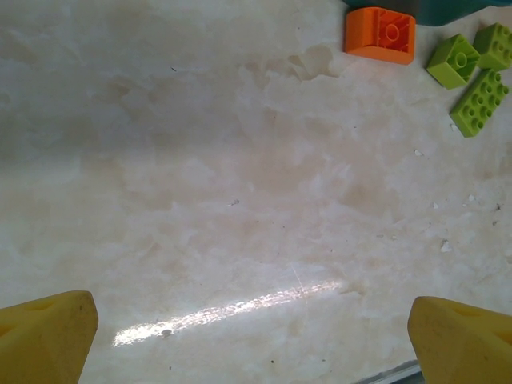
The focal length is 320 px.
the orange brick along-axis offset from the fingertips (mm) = 212
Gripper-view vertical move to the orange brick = up
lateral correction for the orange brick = right
